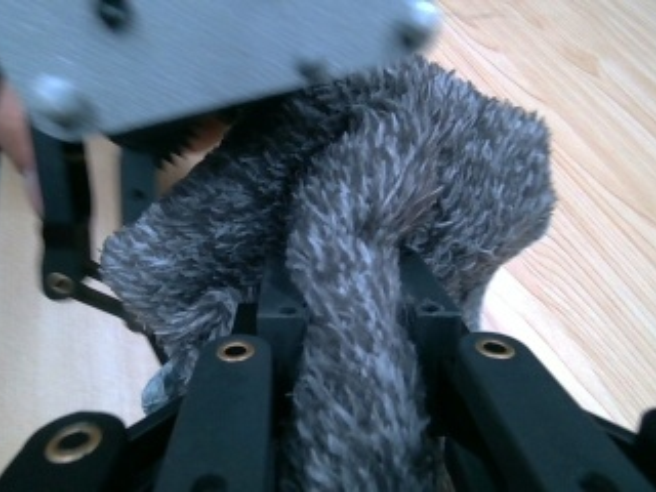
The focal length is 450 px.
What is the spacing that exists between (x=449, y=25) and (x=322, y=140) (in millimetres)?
338

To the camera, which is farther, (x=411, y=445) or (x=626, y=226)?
(x=626, y=226)

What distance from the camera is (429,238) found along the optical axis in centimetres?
9.6

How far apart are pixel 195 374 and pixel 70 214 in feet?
0.222

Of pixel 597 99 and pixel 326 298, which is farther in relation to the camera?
pixel 597 99

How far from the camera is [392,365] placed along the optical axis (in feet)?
0.238

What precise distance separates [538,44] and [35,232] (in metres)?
0.386

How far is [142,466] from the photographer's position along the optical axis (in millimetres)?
62

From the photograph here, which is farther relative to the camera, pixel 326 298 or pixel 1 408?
pixel 1 408

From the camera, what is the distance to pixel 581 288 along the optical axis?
0.783 feet

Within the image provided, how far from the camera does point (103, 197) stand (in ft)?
0.767

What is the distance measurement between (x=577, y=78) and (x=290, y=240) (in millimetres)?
348

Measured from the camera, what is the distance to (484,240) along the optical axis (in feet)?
0.326

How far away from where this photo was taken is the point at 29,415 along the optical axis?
17.1 cm

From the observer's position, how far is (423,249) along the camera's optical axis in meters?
0.096

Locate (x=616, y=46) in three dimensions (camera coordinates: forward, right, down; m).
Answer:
(0.380, 0.237, -0.165)

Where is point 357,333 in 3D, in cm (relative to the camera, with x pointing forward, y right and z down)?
(7.5, 0.5, 1.5)

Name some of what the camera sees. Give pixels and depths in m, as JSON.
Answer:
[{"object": "fuzzy grey cloth", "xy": [359, 236], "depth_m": 0.083}]
